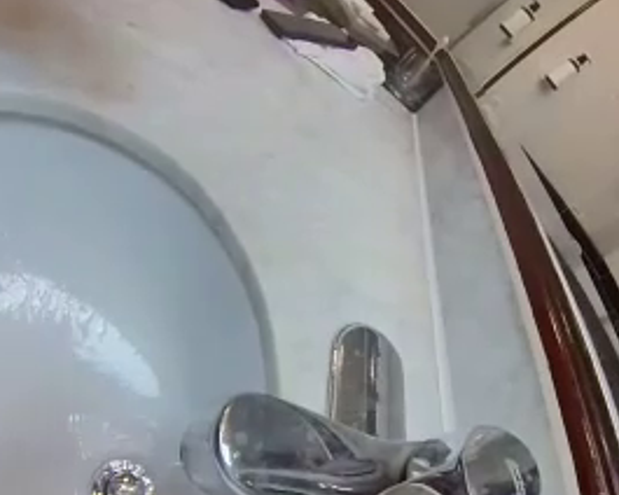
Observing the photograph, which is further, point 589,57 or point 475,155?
point 589,57

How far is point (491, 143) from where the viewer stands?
1.381ft

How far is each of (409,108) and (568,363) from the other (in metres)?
0.697

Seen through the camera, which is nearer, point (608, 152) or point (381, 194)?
point (381, 194)

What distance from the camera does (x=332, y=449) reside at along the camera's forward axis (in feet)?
0.373

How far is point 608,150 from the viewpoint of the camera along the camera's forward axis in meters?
1.057

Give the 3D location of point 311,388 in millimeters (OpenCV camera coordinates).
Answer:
(-1, 90, 215)

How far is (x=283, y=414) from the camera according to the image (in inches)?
3.81

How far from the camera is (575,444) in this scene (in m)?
0.147

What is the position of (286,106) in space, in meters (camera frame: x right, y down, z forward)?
(-0.032, -0.167, 0.429)

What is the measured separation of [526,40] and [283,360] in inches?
51.81

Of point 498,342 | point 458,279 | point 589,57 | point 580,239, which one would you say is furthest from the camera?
point 580,239

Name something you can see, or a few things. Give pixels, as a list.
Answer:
- drain (122, 493)

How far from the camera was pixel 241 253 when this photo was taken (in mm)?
259

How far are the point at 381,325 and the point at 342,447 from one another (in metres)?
0.179

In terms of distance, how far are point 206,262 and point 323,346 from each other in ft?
0.324

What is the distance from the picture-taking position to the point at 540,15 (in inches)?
36.68

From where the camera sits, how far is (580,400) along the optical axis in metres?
0.161
